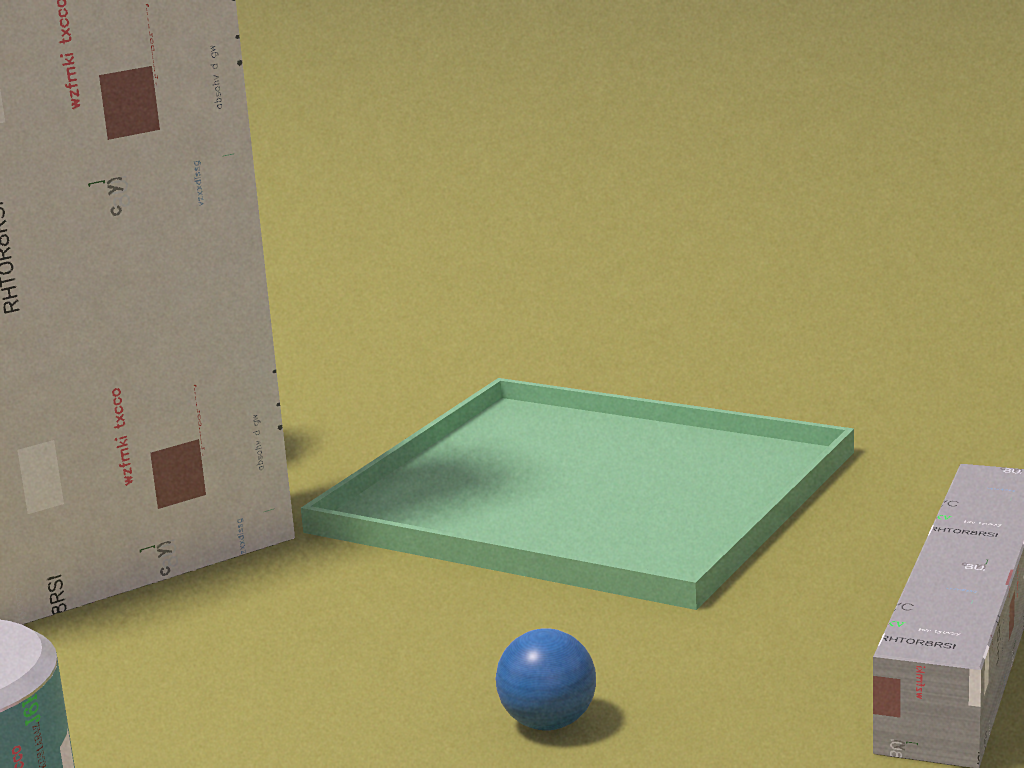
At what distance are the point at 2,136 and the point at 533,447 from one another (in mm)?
344

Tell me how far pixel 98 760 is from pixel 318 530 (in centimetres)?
21.4

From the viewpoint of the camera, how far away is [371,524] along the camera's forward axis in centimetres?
96.6

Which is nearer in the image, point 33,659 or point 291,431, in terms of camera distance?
point 33,659

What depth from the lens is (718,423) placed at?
1.072 m

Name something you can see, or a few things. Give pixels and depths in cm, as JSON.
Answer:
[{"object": "tray", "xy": [586, 489], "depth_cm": 101.0}]

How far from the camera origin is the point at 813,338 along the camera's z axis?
3.964 feet

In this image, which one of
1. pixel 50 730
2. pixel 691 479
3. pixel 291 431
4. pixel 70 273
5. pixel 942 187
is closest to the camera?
pixel 50 730

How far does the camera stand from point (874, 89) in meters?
1.821

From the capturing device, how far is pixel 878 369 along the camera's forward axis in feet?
3.780

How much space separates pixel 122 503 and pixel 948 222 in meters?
0.712

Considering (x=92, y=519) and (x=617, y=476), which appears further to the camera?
(x=617, y=476)

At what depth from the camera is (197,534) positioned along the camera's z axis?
952 mm

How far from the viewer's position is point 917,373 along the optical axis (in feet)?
3.748

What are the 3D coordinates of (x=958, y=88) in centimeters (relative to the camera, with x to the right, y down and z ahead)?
(40.1, -26.5, 180.4)

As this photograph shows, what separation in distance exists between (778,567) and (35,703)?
1.346 ft

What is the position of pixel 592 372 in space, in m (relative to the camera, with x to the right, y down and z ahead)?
(0.047, -0.007, 1.177)

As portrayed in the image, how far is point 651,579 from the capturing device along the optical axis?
0.893 m
